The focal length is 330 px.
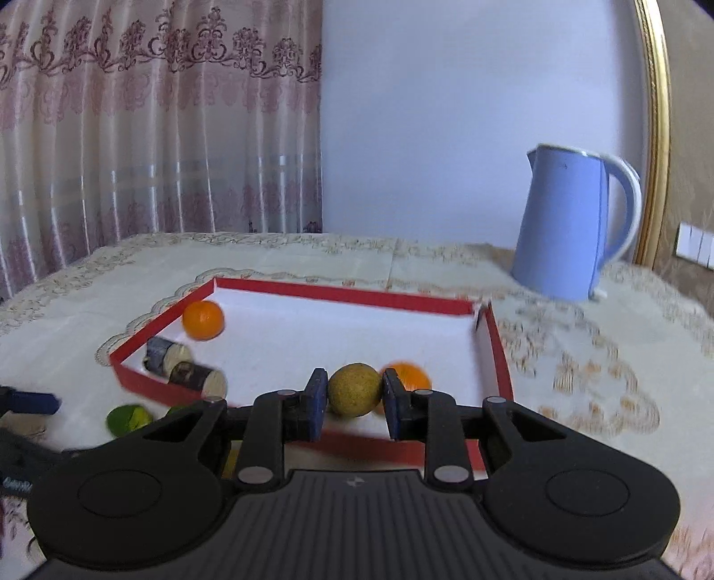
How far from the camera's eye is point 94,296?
40.3 cm

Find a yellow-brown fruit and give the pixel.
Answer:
(355, 390)

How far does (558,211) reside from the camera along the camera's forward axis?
0.408 meters

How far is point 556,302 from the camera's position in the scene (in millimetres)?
419

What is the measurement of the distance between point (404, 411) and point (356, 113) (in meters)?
1.286

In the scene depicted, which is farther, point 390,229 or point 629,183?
point 390,229

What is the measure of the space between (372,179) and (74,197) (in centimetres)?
101.8

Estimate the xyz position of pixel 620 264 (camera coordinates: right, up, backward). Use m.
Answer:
(0.632, 0.077, -0.606)

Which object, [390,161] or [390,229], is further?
[390,229]

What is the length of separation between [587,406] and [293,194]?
128.8 cm

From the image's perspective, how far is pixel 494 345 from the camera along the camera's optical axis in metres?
0.270

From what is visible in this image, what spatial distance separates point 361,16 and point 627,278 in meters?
1.267

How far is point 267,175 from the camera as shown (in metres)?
1.197

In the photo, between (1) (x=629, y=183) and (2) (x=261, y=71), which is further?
(2) (x=261, y=71)

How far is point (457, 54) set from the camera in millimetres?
861

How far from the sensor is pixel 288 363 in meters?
0.288

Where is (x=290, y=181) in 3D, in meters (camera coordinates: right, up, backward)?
(-0.259, 0.467, -1.285)

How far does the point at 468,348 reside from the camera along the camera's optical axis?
31.1 cm
